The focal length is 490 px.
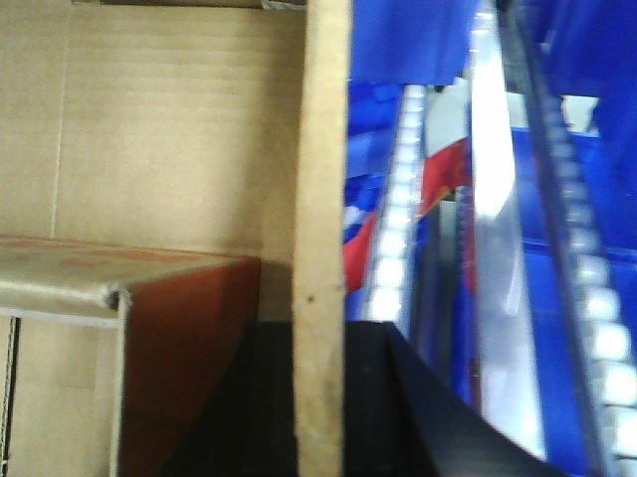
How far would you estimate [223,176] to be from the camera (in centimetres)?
27.0

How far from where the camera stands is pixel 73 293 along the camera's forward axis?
0.497 ft

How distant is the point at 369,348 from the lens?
0.101m

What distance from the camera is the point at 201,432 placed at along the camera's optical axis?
7.7 centimetres

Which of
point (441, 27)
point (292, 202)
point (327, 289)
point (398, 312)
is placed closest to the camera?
point (327, 289)

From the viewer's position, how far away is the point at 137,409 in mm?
166

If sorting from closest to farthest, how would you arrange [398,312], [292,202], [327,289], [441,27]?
[327,289]
[292,202]
[398,312]
[441,27]

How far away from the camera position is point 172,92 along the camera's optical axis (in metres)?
0.275

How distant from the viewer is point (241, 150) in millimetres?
270

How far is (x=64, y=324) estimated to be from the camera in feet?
0.860

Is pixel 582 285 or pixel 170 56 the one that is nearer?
pixel 170 56

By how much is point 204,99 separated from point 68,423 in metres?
0.188

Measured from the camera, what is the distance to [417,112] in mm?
631

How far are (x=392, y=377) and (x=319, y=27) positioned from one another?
0.237 feet

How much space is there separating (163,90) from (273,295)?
129 mm

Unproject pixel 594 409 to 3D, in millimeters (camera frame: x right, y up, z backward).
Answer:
(189, -128, -340)

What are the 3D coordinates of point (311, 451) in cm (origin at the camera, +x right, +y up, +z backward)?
(-0.1, -3.4, -7.3)

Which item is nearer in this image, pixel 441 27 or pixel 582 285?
pixel 582 285

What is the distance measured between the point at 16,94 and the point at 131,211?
0.106 m

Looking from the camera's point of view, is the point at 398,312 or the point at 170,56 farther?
the point at 398,312

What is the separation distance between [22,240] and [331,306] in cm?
21.7

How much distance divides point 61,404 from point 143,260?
0.388 ft

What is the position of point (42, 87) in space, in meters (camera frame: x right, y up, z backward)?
(-0.161, 0.079, -0.291)
